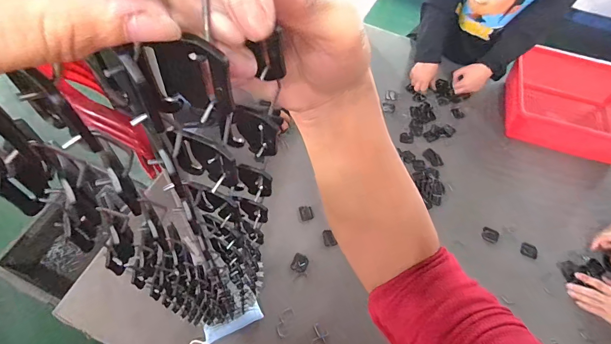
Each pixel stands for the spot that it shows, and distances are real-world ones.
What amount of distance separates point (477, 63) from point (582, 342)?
784mm

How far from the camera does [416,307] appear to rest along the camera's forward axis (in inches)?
10.80

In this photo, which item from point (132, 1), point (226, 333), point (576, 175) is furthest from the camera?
point (576, 175)

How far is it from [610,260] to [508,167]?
0.34 meters

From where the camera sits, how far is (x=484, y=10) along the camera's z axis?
1008mm

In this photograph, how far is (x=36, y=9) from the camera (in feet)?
0.23

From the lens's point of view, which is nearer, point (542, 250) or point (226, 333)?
point (226, 333)

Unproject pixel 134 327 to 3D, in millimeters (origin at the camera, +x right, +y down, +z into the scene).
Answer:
(-347, 315, 697)

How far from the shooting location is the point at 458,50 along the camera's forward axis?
113.1 cm

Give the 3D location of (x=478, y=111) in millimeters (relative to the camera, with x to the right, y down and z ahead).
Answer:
(549, -193, 1094)

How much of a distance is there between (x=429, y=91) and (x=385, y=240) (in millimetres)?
962

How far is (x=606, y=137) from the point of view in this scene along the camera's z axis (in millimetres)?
964

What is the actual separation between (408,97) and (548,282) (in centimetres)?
63.8

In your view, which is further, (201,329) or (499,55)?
(499,55)

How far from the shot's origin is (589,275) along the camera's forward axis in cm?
87.5

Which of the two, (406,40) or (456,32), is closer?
(456,32)

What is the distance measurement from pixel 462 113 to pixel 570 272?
524 millimetres

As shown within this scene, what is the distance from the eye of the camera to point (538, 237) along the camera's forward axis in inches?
35.97

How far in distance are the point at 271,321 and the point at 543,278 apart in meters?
0.69

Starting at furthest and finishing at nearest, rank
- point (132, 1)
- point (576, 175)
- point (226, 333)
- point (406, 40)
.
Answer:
1. point (406, 40)
2. point (576, 175)
3. point (226, 333)
4. point (132, 1)

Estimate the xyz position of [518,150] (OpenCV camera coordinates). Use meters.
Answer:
(0.674, -0.066, 1.089)

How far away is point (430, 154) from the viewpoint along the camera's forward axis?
1022 millimetres

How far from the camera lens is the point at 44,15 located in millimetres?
71
